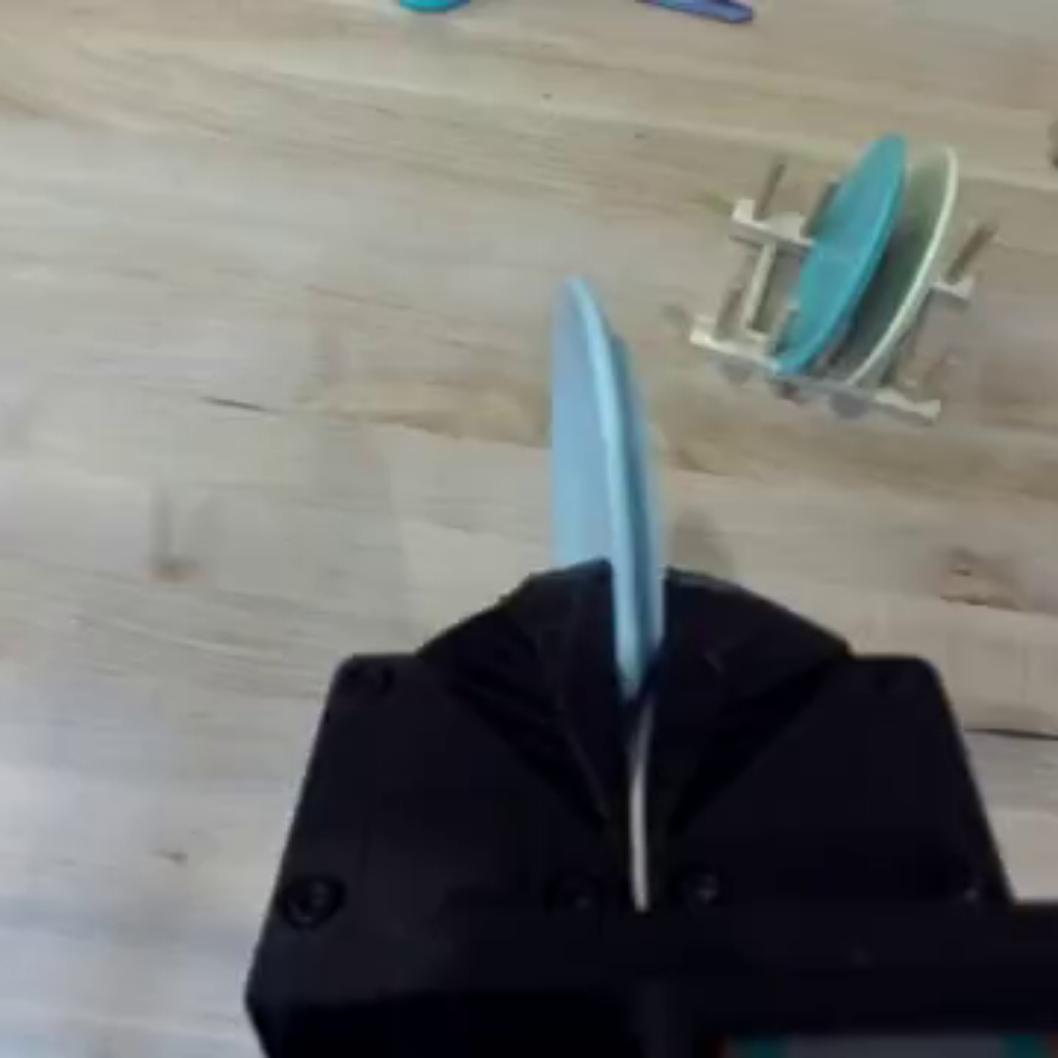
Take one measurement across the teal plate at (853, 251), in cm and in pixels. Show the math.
Real span: about 11.2 cm
Edges: (800, 373), (885, 135)
Apparent span = sqrt((885 - 800)^2 + (373 - 135)^2) = 253 px
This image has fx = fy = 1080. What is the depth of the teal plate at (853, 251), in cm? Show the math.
Distance from the camera = focal length * real span / apparent span = 1080 * 11.2 / 253 = 47.8 cm
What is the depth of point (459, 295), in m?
0.542
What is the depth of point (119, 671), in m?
0.494
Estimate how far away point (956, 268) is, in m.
0.527
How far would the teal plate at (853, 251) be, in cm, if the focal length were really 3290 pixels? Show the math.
Distance from the camera = focal length * real span / apparent span = 3290 * 11.2 / 253 = 145.6 cm
